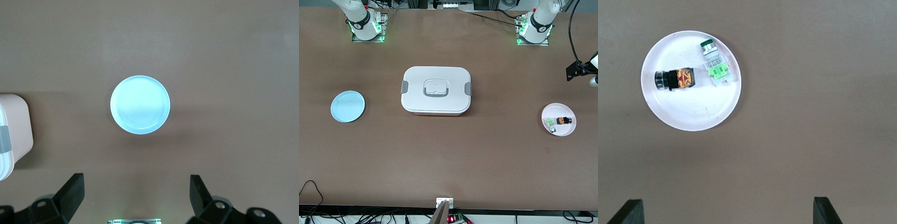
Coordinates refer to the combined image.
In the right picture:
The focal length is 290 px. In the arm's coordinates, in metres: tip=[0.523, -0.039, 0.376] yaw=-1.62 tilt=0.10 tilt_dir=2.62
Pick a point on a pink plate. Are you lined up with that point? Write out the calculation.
Pink plate: pixel (690, 118)
Spot straight below the gripper: (752, 93)
Gap right in the image ~ -0.118 m
Gap up in the image ~ -0.047 m
Image right, in the arm's axes = (cos(yaw), sin(yaw)) = (cos(-1.62), sin(-1.62)) = (-0.049, -0.999)
Image up, in the arm's axes = (-sin(yaw), cos(yaw)) = (0.999, -0.049)
Move = gap right * image right + gap up * image up = -0.118 * (-0.049, -0.999) + (-0.047) * (0.999, -0.049) = (-0.041, 0.120) m
Target = tip + move = (0.523, -0.039) + (-0.041, 0.120) = (0.482, 0.081) m
Length of the move = sqrt((-0.041)**2 + 0.120**2) = 0.127 m
Lined up (within 0.02 m)? 0.127 >= 0.02, so no
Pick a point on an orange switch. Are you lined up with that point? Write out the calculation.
Orange switch: pixel (677, 78)
Spot straight below the gripper: (752, 93)
Gap right in the image ~ -0.132 m
Gap up in the image ~ 0.035 m
Image right, in the arm's axes = (cos(yaw), sin(yaw)) = (cos(-1.62), sin(-1.62)) = (-0.049, -0.999)
Image up, in the arm's axes = (-sin(yaw), cos(yaw)) = (0.999, -0.049)
Move = gap right * image right + gap up * image up = -0.132 * (-0.049, -0.999) + 0.035 * (0.999, -0.049) = (0.041, 0.130) m
Target = tip + move = (0.523, -0.039) + (0.041, 0.130) = (0.564, 0.091) m
Length of the move = sqrt(0.041**2 + 0.130**2) = 0.136 m
Lined up (within 0.02 m)? 0.136 >= 0.02, so no
